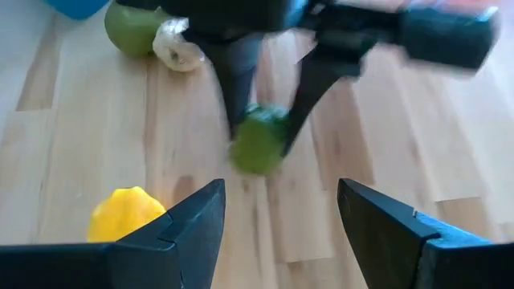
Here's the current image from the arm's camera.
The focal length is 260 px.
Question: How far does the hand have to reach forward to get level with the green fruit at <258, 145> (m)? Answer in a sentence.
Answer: The approach depth from the fingertips to the green fruit at <258, 145> is about 0.061 m.

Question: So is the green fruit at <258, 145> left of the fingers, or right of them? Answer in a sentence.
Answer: Horizontally, the green fruit at <258, 145> is offset from the gripper to the left.

